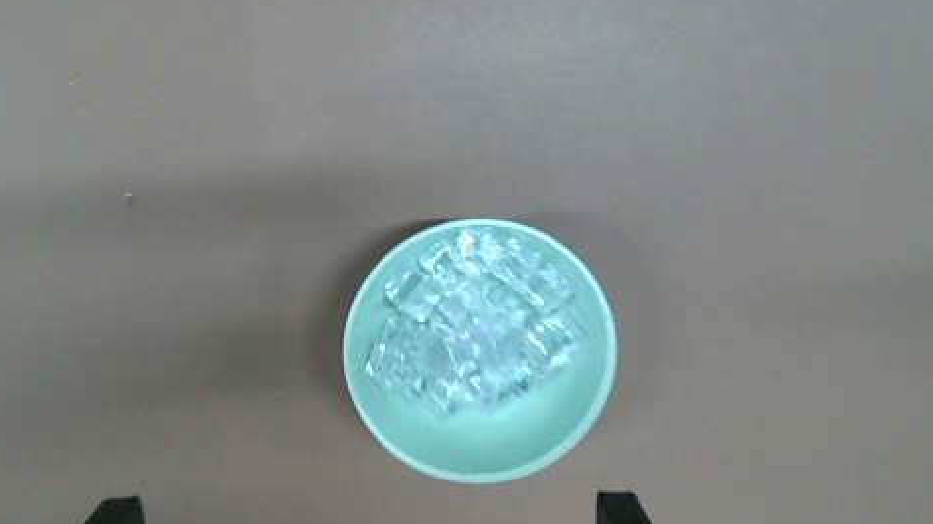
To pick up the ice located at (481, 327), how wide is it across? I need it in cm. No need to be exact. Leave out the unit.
10
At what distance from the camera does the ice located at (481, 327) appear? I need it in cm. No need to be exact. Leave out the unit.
40
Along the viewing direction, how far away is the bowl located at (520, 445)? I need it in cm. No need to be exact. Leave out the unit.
39
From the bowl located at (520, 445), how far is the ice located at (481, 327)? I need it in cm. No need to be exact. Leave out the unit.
6
